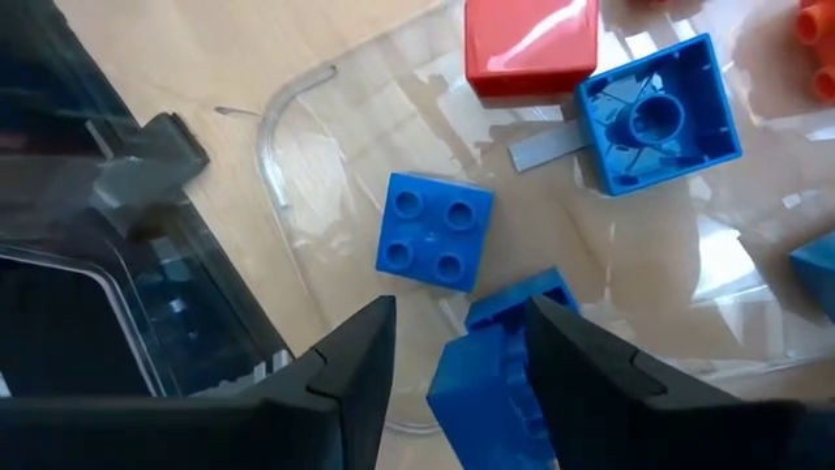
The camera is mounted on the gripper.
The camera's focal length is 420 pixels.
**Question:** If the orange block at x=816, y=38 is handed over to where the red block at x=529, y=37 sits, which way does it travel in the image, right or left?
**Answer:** left

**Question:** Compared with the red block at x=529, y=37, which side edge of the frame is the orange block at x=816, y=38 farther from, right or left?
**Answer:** left

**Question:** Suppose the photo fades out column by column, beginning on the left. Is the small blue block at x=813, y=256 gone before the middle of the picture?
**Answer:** no

